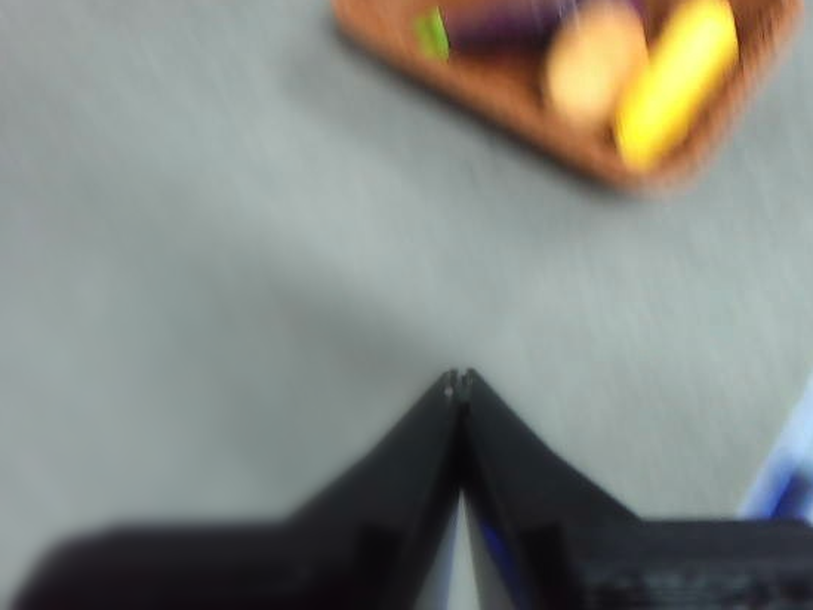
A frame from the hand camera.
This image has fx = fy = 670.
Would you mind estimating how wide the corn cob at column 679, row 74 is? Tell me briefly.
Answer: Around 49mm across.
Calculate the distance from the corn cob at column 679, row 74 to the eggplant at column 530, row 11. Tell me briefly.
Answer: About 123mm, straight-line.
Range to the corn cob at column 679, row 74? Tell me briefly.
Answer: 439mm or so.
